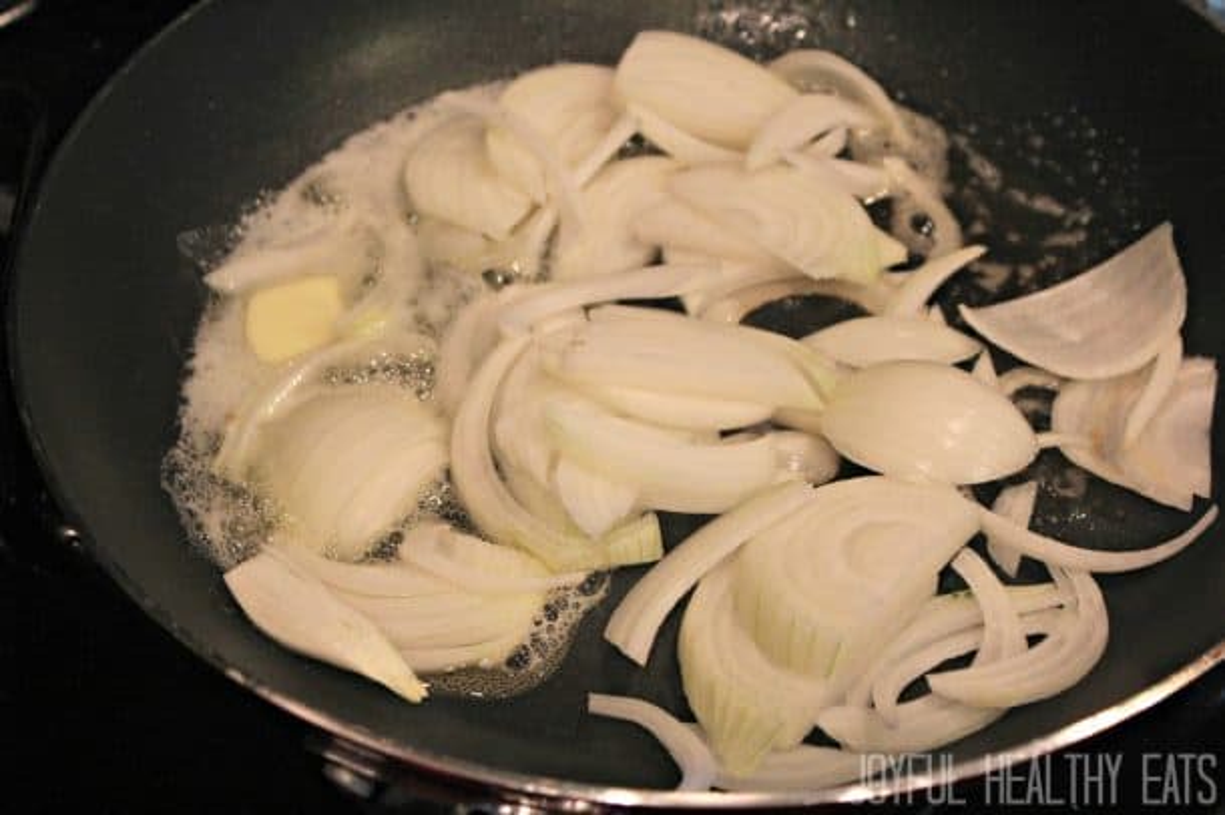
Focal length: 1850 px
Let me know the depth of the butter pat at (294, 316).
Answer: 46.5cm
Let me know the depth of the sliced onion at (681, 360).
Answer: 43.2cm
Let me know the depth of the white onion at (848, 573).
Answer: 40.1cm
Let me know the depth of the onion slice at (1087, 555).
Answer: 41.6cm
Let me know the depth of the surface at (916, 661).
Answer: 40.5cm
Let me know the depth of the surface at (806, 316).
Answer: 47.6cm
